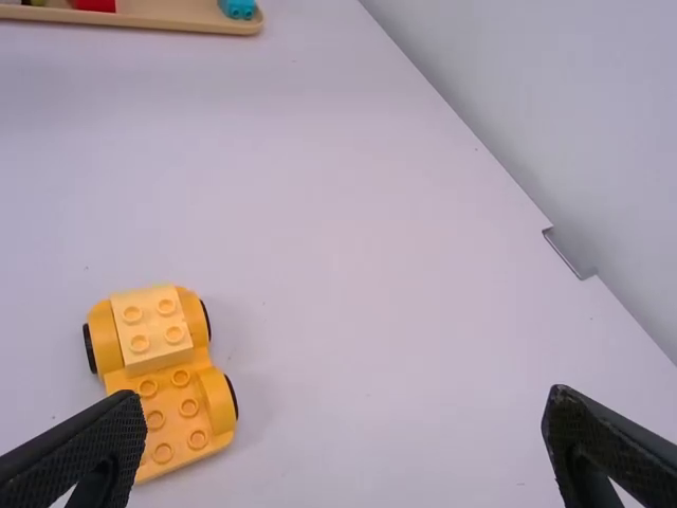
<question>how far do I still have to push forward to be even with the pale yellow block at (151, 325)
Give it in meters.</question>
<answer>0.099</answer>
<question>Is the pointing axis of your fingers within 0.05 metres of the pale yellow block at (151, 325)? Yes or no?</question>
<answer>no</answer>
